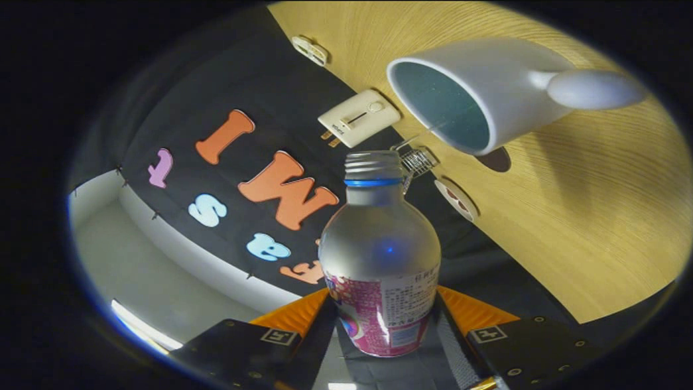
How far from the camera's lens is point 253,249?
111.2cm

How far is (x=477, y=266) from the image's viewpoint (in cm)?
110.6

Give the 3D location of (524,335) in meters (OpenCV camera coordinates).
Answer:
(0.071, 0.066, 0.047)

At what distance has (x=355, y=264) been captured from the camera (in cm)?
9.2

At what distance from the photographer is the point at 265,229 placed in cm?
104.7

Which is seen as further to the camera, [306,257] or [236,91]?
[306,257]

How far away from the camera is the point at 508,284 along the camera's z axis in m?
0.885

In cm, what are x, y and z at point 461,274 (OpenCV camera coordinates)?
(72.2, 57.1, 114.6)

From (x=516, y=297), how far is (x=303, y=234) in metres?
1.265

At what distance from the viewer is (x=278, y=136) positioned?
812mm

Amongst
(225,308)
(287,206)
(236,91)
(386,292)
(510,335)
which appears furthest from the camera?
(225,308)

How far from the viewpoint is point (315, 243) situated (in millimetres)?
1158

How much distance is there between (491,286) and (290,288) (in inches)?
52.85

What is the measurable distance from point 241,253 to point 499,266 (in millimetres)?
1552

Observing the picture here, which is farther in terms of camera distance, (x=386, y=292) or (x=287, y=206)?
(x=287, y=206)

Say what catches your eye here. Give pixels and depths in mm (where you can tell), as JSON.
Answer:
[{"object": "clear bottle", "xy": [378, 258]}, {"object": "white cup", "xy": [477, 95]}, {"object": "cream switch box", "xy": [359, 118], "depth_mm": 464}, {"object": "round white disc", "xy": [456, 198]}, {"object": "wooden table", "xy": [583, 230]}, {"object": "small white fitting", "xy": [310, 50]}]

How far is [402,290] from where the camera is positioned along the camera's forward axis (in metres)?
0.091

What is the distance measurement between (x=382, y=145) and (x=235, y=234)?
893mm
